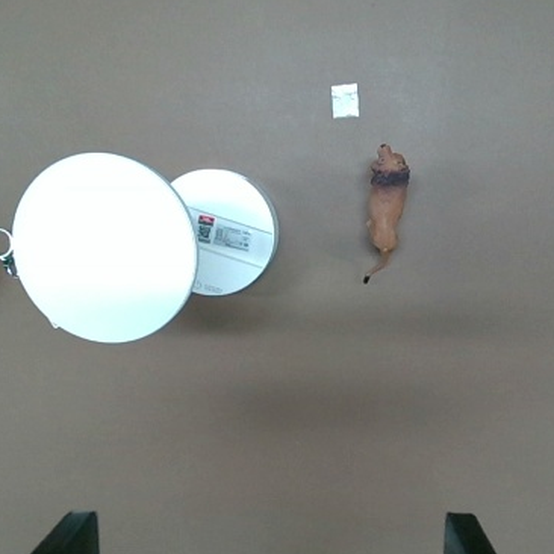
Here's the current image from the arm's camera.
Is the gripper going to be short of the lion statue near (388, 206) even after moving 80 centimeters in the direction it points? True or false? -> false
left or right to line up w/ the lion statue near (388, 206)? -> right
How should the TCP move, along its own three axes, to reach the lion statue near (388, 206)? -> right by 7.7 centimeters, up by 11.7 centimeters and forward by 35.9 centimeters
